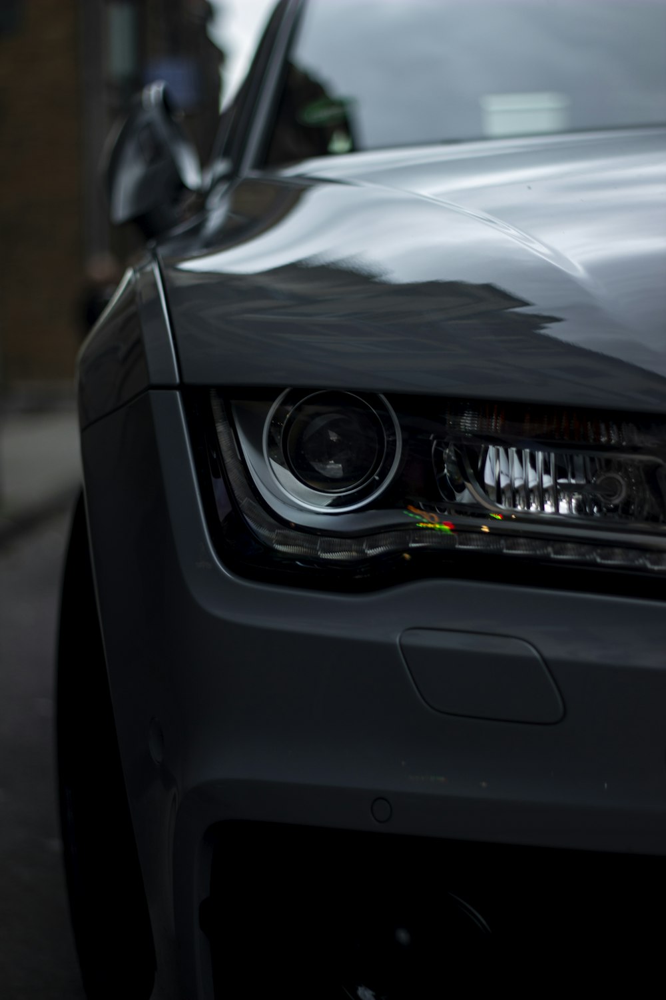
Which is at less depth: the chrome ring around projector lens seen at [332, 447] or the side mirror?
The chrome ring around projector lens

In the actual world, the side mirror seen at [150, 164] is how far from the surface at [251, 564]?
Roughly 0.93m

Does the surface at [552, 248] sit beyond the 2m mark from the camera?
Nope

